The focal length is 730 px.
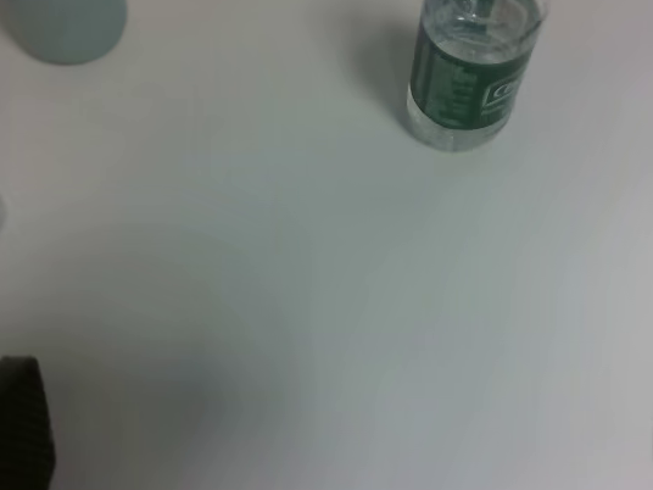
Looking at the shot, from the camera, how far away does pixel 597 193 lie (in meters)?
0.400

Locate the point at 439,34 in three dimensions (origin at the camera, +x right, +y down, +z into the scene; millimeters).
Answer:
(53, -99, 347)

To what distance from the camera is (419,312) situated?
363 millimetres

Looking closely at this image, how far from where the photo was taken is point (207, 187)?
1.301 feet

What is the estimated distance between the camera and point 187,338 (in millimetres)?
354

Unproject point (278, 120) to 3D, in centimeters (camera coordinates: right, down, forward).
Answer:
(-2.8, -7.1, 41.9)

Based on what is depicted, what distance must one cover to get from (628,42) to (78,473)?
0.391m

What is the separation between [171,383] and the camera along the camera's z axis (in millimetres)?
343

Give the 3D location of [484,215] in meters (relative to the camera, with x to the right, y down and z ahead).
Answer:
(0.084, -0.016, 0.391)

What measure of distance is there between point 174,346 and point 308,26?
0.219 m

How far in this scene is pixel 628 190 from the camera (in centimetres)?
40.1

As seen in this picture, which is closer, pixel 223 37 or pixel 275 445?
pixel 275 445

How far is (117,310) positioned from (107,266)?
25 millimetres

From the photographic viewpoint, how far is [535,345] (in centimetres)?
35.6

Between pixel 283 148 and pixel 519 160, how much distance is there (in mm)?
132

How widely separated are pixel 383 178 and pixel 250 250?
84 mm

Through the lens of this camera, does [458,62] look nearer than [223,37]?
Yes

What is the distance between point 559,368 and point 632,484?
5.8 cm

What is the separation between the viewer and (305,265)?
37.5 centimetres

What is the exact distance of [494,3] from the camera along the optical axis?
33.5cm
